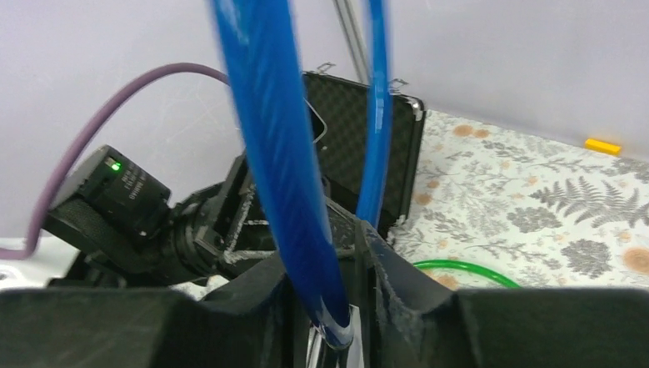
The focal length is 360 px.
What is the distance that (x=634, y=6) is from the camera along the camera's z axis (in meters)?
0.447

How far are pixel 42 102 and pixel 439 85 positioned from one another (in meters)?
0.735

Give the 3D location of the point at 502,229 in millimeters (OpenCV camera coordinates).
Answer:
(281, 72, 555)

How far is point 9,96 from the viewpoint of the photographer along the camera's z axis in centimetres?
54.9

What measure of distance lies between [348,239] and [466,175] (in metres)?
0.548

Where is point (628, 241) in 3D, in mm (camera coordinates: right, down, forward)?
(417, 79, 475)

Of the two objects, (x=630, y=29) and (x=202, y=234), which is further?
(x=630, y=29)

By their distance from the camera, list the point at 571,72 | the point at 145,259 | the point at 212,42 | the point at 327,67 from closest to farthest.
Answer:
1. the point at 145,259
2. the point at 571,72
3. the point at 212,42
4. the point at 327,67

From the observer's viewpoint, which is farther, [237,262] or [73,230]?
[73,230]

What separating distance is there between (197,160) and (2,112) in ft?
1.014

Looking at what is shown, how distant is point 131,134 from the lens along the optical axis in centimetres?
67.0

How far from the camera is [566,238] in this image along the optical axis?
50.8 cm

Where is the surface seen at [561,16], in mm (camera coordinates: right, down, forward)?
(352, -248, 516)

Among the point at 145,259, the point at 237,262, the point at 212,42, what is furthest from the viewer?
the point at 212,42

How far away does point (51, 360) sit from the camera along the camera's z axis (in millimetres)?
32

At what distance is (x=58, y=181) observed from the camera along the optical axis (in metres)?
0.234

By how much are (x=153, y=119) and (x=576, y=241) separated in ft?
2.409

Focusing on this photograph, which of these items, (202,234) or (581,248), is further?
(581,248)

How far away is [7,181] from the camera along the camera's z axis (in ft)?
1.917

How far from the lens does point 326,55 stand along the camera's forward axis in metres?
0.865

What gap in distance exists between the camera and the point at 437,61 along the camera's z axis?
2.462 feet

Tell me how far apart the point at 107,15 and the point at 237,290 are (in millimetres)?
672

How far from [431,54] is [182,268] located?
2.209 feet
